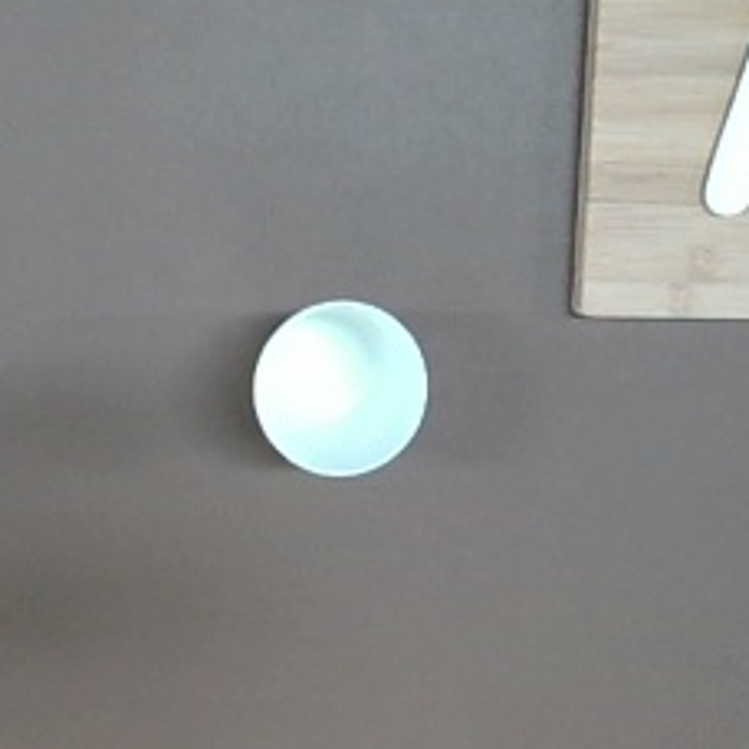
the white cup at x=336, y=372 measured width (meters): 0.080
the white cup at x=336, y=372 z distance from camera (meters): 0.615
